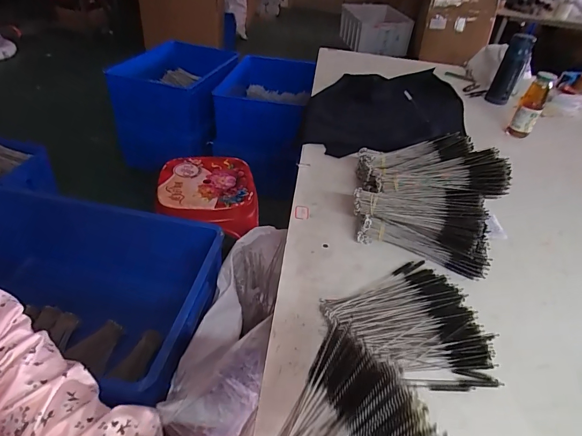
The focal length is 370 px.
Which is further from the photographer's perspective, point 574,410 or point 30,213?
point 30,213

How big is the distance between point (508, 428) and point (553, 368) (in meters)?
0.123

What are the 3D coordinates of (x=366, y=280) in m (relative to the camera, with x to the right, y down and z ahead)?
(0.115, 0.095, 0.565)

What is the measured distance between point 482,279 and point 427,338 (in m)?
0.168

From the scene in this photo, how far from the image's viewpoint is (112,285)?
3.423 ft

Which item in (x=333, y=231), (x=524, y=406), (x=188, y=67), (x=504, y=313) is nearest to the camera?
(x=524, y=406)

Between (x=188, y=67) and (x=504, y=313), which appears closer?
(x=504, y=313)

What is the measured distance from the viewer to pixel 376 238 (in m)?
0.620

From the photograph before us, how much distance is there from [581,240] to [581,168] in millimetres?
327

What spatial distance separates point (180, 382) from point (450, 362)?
1.586 ft

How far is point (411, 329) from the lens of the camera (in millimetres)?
486

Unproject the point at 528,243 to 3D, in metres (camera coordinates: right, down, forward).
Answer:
(0.420, 0.045, 0.659)

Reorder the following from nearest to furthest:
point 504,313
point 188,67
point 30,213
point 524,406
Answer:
point 524,406 → point 504,313 → point 30,213 → point 188,67

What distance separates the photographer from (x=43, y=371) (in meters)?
0.285

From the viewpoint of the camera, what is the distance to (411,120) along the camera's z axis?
100.7 cm

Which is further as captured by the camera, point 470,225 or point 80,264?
point 80,264

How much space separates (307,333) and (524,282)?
14.65 inches

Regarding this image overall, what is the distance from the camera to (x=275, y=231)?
865 millimetres

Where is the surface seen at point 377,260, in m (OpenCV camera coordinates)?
(0.139, 0.068, 0.599)

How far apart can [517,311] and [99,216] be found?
0.901 m

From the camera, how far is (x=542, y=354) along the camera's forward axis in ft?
1.618

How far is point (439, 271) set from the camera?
57.6 centimetres

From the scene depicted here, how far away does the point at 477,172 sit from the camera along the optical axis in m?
0.583
